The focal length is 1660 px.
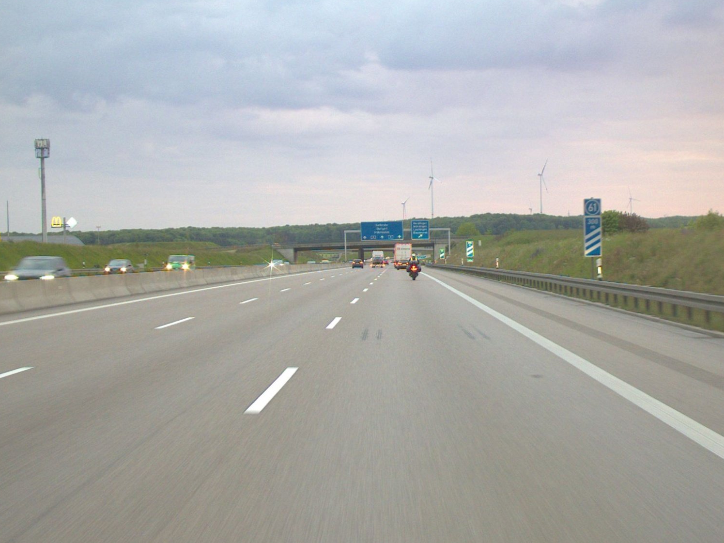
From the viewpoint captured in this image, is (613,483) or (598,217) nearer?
(613,483)

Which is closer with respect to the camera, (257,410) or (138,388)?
(257,410)

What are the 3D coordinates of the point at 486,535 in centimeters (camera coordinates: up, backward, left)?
(-139, -881, -66)

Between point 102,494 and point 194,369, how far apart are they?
1078 centimetres

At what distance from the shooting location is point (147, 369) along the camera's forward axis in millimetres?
21106

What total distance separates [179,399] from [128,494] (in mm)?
6572

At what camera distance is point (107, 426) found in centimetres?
1434

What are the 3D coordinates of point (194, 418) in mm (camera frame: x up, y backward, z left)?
(-1327, -15104, 1521)

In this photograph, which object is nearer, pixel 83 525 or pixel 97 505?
pixel 83 525

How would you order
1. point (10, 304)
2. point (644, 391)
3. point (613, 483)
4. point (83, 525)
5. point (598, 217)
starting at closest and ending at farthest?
point (83, 525) < point (613, 483) < point (644, 391) < point (10, 304) < point (598, 217)

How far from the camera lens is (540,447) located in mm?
12794

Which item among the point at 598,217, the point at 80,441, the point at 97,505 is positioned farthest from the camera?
the point at 598,217

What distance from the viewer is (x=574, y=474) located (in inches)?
440

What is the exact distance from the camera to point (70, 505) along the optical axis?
9842 mm

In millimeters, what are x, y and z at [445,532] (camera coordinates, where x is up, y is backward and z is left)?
(-1387, -8863, -444)

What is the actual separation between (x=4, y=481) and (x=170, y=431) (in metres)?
3.10

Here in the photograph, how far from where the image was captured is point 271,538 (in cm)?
871

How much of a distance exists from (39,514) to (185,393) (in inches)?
315

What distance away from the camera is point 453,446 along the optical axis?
12818mm

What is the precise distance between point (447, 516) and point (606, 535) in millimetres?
1113

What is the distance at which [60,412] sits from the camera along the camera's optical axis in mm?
15553

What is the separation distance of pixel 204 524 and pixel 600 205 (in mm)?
53975

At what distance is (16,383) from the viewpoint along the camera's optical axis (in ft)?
61.8
